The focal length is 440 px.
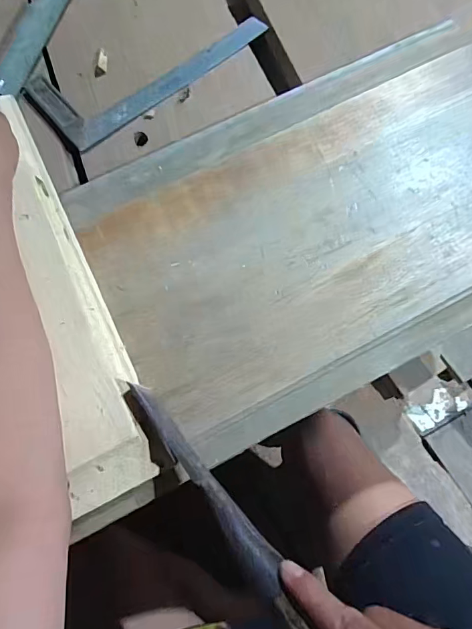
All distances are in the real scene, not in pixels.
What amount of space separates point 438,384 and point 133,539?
0.777 metres

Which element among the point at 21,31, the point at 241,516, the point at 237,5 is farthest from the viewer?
the point at 237,5

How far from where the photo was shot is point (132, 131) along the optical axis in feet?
1.476

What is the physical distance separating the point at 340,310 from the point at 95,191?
0.245 metres

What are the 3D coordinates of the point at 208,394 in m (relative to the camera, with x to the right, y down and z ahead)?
(-0.021, 0.059, 0.325)

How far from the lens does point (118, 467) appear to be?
298 millimetres

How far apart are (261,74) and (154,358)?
13.02 inches

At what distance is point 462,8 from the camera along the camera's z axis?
484 mm

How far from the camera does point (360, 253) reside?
360mm

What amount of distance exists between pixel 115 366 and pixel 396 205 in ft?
0.876

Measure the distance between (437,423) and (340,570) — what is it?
2.184 feet

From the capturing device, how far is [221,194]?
0.386m

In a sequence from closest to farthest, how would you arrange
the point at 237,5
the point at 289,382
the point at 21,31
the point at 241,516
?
the point at 241,516 → the point at 289,382 → the point at 21,31 → the point at 237,5

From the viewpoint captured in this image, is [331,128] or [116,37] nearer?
[331,128]

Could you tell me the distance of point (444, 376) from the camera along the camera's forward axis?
102.1 cm

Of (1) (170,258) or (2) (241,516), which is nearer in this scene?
(2) (241,516)

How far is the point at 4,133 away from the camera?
1.198 ft

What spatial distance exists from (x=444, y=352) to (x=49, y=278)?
2.963ft

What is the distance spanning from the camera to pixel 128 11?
1.667 ft

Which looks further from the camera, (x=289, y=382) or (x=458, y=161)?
(x=458, y=161)

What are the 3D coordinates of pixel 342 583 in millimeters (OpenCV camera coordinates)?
(104, 262, 427)

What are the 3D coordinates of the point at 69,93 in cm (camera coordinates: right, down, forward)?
(-17.6, -23.4, 46.3)

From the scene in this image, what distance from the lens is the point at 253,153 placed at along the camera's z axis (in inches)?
15.66
